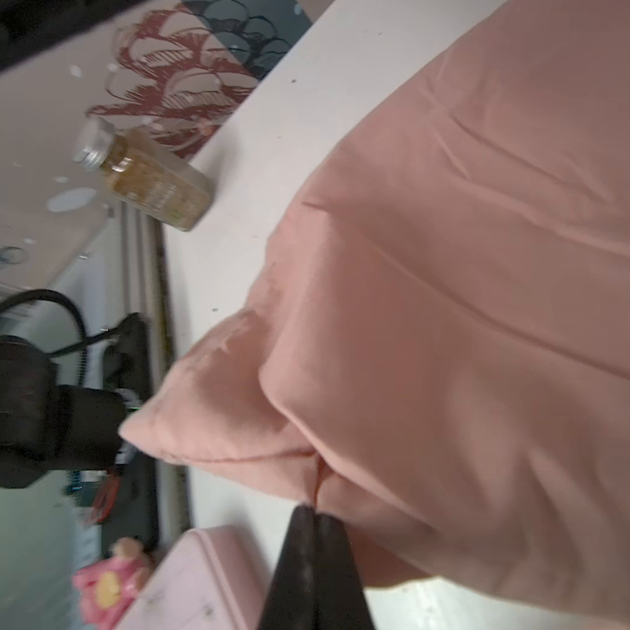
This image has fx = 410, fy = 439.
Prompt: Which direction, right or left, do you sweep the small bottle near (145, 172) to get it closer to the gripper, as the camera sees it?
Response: right

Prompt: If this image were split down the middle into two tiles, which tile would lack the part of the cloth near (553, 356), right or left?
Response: left

